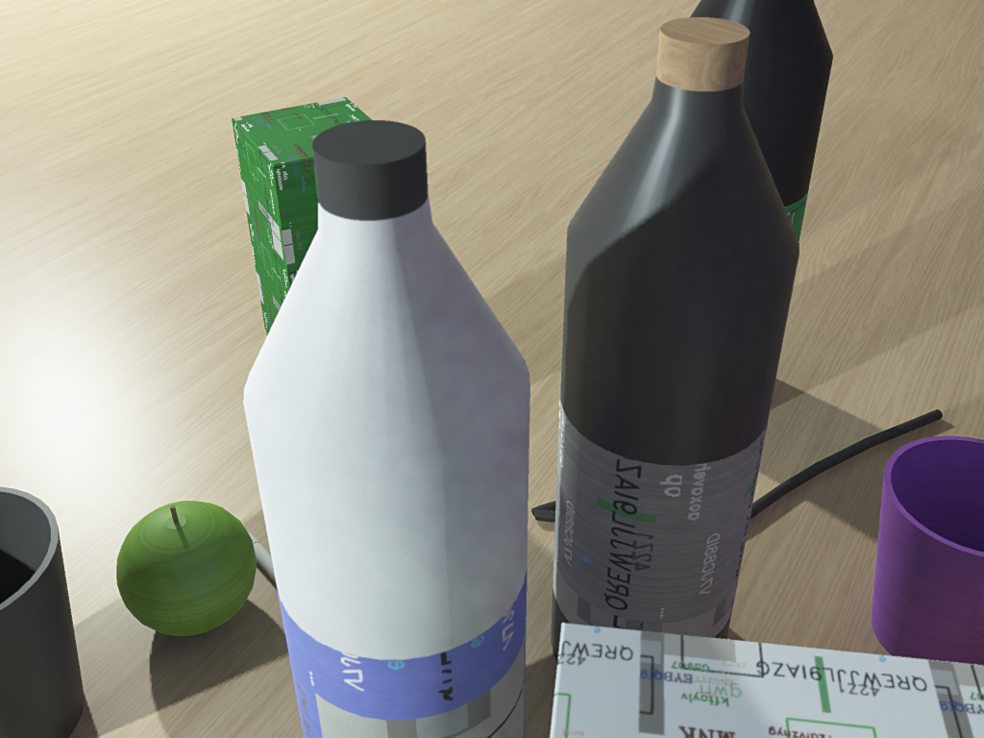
### How far off is the spot at pixel (x=931, y=557) from whoever took this picture?
461mm

### Is it more than 500mm from the camera to the bottle near (x=393, y=463)?
No

### does the spot at pixel (x=159, y=497) sit closer to the lens than the spot at pixel (x=488, y=256) does
Yes

### Work out how far the spot at pixel (x=402, y=707) is from the camera's viewpoint.
341mm

### So which is further, the spot at pixel (x=595, y=92) or the spot at pixel (x=946, y=609)?
The spot at pixel (x=595, y=92)

### Estimate how far the bottle near (x=393, y=463) lies from the spot at pixel (x=402, y=707) in the physical scene.
104mm

